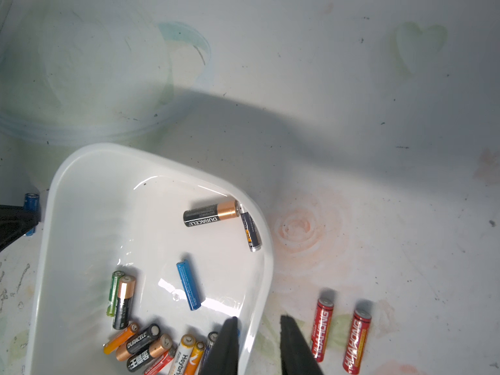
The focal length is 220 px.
camera depth of the black-and-copper battery near (128, 280)	21.7 centimeters.
camera depth of the slim red cylindrical battery near (362, 318)	17.7 centimeters.
camera depth of the blue battery near (189, 283)	20.5 centimeters.
the slim red cylindrical battery near (362, 318) side relative to gripper (left/right)	Right.
fingertip-to-blue battery near (189, 283) lateral offset	Left: 5.9 centimeters.
the black-and-copper battery near (128, 280) lateral side vs the fingertips	Left.
